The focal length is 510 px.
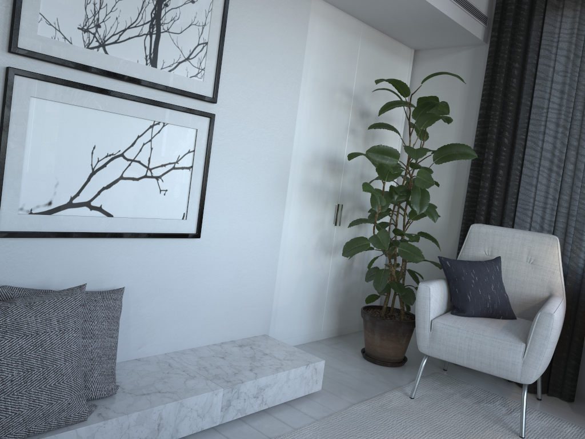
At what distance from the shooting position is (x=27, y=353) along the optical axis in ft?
4.51

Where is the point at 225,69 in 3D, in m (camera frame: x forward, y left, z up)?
(2.14, 0.28, 0.55)

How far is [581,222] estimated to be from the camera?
2539 millimetres

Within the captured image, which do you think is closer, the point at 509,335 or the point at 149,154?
the point at 149,154

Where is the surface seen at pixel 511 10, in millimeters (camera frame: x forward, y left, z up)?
(2818, -1220, 1053)

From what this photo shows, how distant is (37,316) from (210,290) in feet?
2.83

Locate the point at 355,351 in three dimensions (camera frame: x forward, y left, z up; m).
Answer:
(2.91, -0.36, -0.87)

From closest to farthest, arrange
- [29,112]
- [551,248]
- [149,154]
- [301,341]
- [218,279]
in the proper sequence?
[29,112], [149,154], [218,279], [551,248], [301,341]

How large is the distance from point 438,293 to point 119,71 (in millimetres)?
1677

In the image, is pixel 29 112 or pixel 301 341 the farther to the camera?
pixel 301 341

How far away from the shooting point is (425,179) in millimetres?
2453

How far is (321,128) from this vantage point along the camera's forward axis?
2.79 metres

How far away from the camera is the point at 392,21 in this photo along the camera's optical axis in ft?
9.40

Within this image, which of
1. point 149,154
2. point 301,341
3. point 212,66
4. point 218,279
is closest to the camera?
point 149,154

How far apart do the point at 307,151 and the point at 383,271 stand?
756 millimetres

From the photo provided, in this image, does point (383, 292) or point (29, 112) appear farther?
point (383, 292)

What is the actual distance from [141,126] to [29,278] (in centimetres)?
64

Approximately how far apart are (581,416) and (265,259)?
1662 millimetres

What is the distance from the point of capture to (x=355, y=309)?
3.24m

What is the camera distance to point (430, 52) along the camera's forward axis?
331 cm

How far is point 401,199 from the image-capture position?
2.57 m

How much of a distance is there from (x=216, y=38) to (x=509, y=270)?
5.99 ft

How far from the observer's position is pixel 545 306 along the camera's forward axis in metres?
2.16
